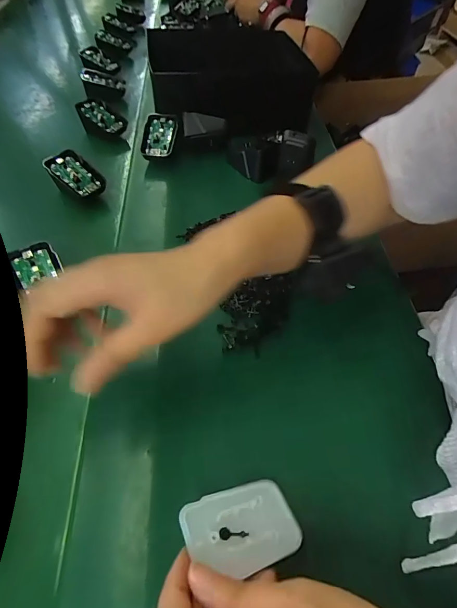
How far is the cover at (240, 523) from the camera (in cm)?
21.1
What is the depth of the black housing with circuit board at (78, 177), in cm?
43.2
